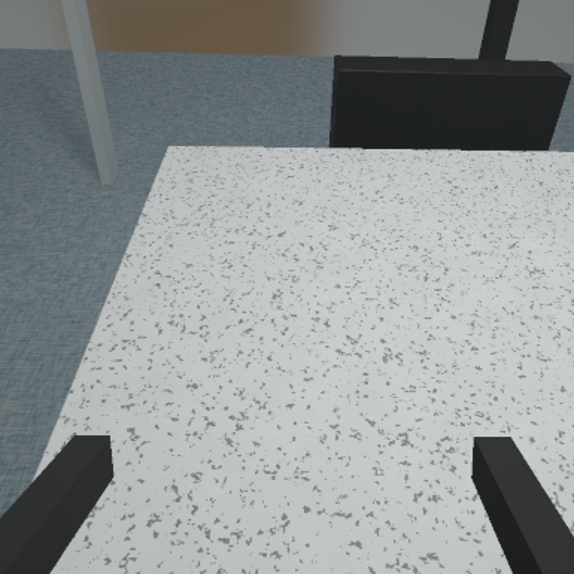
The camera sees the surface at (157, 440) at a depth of 0.469 metres.
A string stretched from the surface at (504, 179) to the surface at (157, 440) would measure 0.680 metres.
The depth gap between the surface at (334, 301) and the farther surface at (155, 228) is 0.116 metres.
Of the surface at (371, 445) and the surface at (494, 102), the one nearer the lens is the surface at (371, 445).
